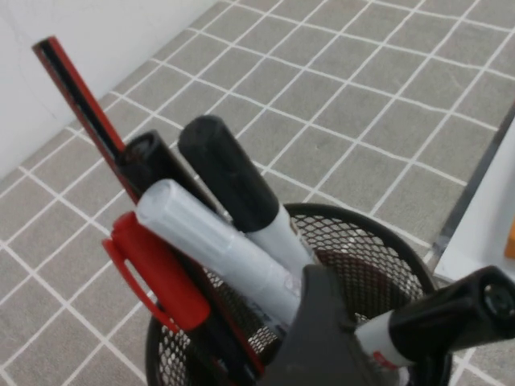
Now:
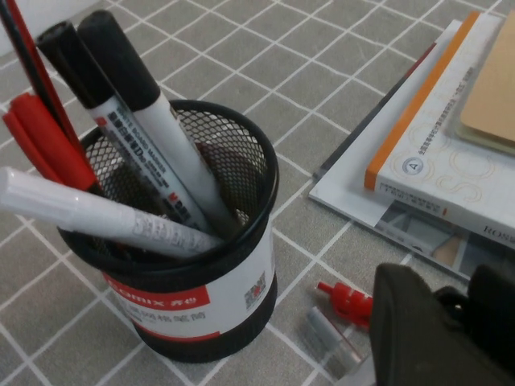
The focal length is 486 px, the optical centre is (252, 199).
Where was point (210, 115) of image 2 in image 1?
[325, 221]
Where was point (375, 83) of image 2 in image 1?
[481, 115]
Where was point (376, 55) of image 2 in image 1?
[474, 80]
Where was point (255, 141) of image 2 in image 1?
[394, 253]
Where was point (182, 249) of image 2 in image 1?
out of view
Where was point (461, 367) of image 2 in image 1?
on the gripper
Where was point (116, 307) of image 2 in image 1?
out of view
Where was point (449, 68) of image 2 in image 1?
out of view
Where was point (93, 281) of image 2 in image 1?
out of view
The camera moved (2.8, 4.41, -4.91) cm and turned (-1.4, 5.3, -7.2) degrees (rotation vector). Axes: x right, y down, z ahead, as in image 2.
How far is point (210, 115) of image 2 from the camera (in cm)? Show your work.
Same point in image 1: (325, 221)
Lens distortion: small
Corrected for the turn = (325, 221) rotated by (1.4, -5.3, 7.2) degrees = (277, 215)
Parallax in y = 215 − 115 = 100 px
Pixels from centre = 215 − 199 = 16 px
Depth = (focal length × move down − pixels from centre × move ahead) ÷ parallax = (486 × 4.41 − 16 × (-4.91)) ÷ 100 = (2143.26 − (-78.56)) ÷ 100 = 2221.82 ÷ 100 = 22.2 cm
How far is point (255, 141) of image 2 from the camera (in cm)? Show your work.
Same point in image 1: (394, 253)
Lens distortion: small
Corrected for the turn = (394, 253) rotated by (1.4, -5.3, 7.2) degrees = (339, 254)
Parallax in y = 254 − 141 = 113 px
Pixels from centre = 254 − 199 = 55 px
Depth = (focal length × move down − pixels from centre × move ahead) ÷ parallax = (486 × 4.41 − 55 × (-4.91)) ÷ 113 = (2143.26 − (-270.05)) ÷ 113 = 2413.31 ÷ 113 = 21.4 cm
